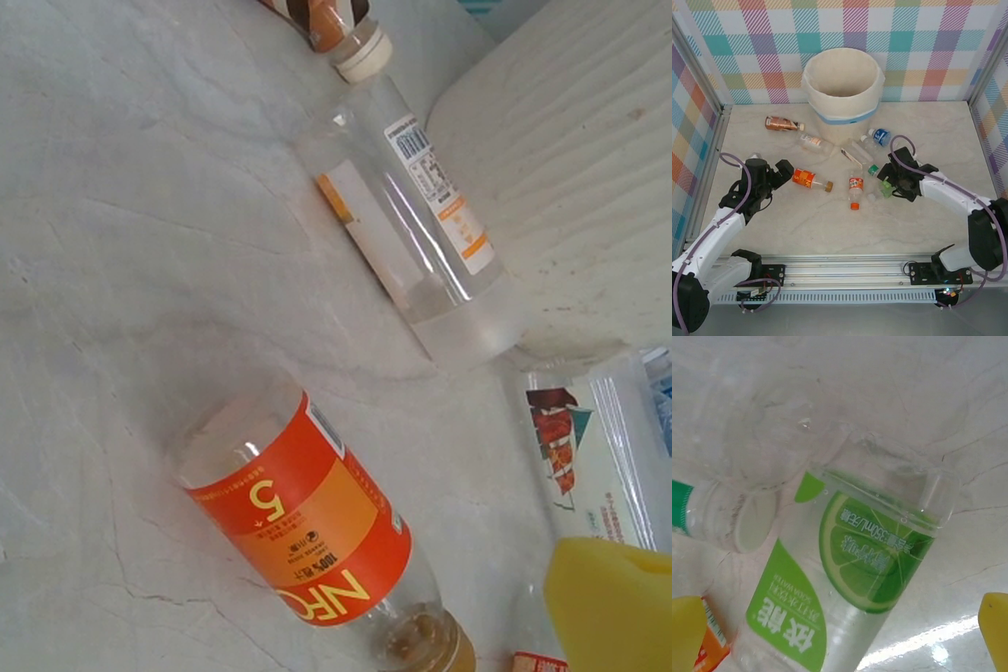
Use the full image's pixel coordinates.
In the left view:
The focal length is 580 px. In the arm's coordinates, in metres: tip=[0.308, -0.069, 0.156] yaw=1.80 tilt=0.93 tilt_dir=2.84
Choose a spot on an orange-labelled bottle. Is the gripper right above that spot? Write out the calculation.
Orange-labelled bottle: at (300, 534)
Spot straight below the gripper: (41, 553)
Offset right in the image ≈ 0.072 m
Offset up in the image ≈ 0.006 m
Image right, in the arm's axes = (cos(yaw), sin(yaw)) = (cos(1.80), sin(1.80)) = (-0.227, 0.974)
Image up, in the arm's axes = (-sin(yaw), cos(yaw)) = (-0.974, -0.227)
Move = offset right × image right + offset up × image up = 0.072 × (-0.227, 0.974) + 0.006 × (-0.974, -0.227) = (-0.022, 0.069) m
Goal = tip + move = (0.308, -0.069) + (-0.022, 0.069) = (0.286, 0.000) m
Distance to move = √((-0.022)² + 0.069²) = 0.072 m
Lined up (within 0.02 m)? 0.072 ≥ 0.02, so no
